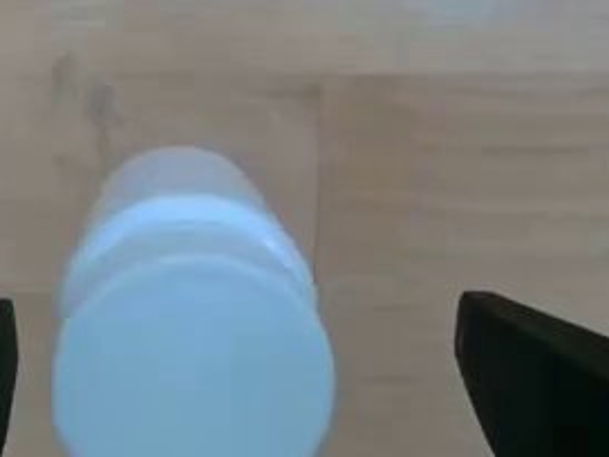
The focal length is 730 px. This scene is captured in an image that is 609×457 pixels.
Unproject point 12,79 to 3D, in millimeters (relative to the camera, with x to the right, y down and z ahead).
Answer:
(-63, -32, 146)

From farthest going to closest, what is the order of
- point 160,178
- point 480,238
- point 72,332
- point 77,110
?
1. point 480,238
2. point 77,110
3. point 160,178
4. point 72,332

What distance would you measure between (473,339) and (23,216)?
0.325ft

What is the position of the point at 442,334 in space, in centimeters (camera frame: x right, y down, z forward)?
(3.1, 2.5, 18.1)

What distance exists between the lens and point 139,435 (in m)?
0.091

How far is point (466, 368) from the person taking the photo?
0.367 feet

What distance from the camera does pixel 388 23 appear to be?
0.518 ft

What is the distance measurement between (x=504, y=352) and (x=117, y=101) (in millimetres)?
94

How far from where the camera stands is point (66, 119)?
0.151 metres

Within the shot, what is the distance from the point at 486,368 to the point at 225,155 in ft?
0.251

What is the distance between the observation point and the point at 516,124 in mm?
169

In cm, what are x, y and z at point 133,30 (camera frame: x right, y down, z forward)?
(-3.6, -4.2, 14.8)

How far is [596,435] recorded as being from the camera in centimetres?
8.5

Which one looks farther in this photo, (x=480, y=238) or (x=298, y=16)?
(x=480, y=238)

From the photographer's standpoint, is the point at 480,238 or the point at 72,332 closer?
the point at 72,332

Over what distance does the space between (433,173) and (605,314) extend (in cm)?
5.5

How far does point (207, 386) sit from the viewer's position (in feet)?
0.300

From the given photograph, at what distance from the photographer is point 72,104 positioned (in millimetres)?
150

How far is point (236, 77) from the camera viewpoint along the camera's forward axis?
155mm

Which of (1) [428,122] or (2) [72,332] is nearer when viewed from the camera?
(2) [72,332]

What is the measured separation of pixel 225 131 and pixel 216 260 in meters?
0.072

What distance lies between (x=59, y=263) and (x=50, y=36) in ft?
0.167

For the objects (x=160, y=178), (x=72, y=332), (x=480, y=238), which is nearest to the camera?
(x=72, y=332)
